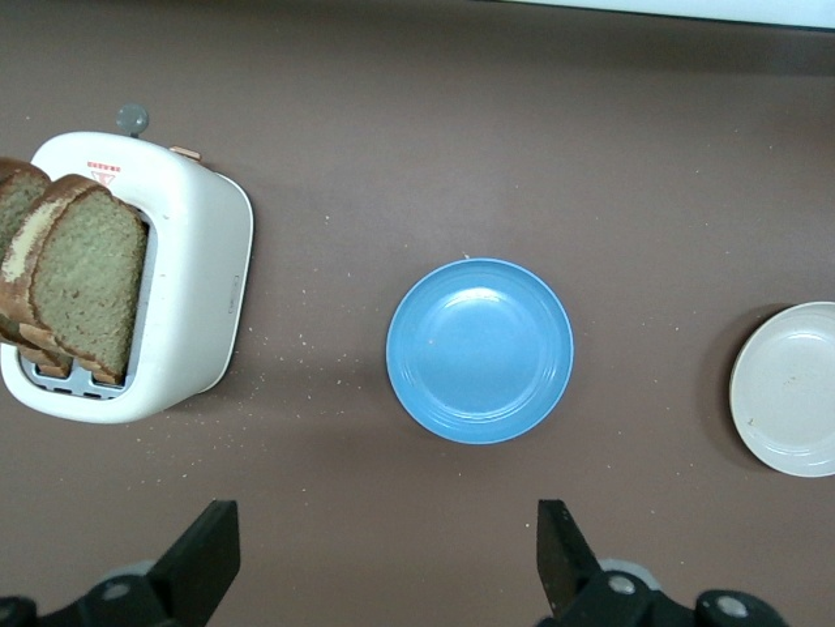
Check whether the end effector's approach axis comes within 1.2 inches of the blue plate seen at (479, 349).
no

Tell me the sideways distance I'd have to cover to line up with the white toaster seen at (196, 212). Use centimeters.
16.6 centimeters left

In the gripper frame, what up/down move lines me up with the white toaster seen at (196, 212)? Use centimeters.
12.5 centimeters up

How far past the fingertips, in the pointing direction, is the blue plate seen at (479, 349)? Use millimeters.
roughly 388 millimeters

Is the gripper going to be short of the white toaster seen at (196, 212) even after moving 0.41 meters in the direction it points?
no

